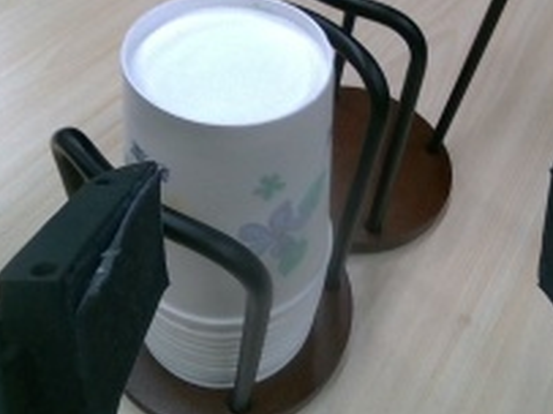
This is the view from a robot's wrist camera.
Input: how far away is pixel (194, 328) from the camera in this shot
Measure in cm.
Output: About 19.4 cm.
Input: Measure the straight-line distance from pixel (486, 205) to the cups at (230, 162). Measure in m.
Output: About 0.206 m.
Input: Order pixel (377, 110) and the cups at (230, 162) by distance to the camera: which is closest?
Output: The cups at (230, 162).
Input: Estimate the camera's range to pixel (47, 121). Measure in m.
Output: About 0.321 m.
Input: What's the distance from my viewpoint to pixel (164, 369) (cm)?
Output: About 23.3 cm.
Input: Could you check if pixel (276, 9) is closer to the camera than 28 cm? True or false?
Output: True.
